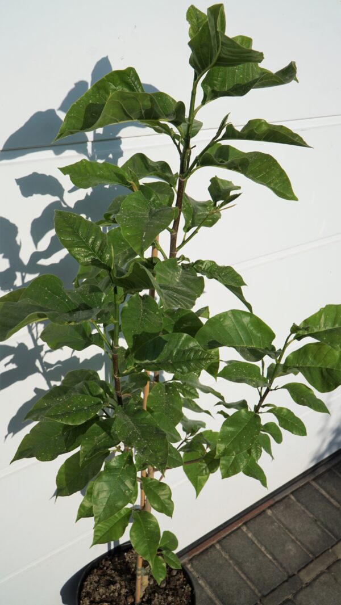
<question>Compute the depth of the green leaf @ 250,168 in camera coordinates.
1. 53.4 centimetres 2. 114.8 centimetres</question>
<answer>2. 114.8 centimetres</answer>
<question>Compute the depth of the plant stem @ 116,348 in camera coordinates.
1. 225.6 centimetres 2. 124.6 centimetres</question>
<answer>2. 124.6 centimetres</answer>
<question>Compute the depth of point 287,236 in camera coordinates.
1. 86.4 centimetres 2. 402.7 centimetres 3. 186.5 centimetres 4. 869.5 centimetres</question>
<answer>3. 186.5 centimetres</answer>
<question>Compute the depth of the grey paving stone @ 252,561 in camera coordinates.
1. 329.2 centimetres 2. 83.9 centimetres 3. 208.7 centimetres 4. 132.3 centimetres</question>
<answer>3. 208.7 centimetres</answer>
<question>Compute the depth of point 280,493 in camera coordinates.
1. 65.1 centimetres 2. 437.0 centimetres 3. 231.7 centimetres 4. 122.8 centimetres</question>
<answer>3. 231.7 centimetres</answer>
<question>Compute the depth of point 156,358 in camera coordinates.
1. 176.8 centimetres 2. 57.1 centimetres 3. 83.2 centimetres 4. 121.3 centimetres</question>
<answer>4. 121.3 centimetres</answer>
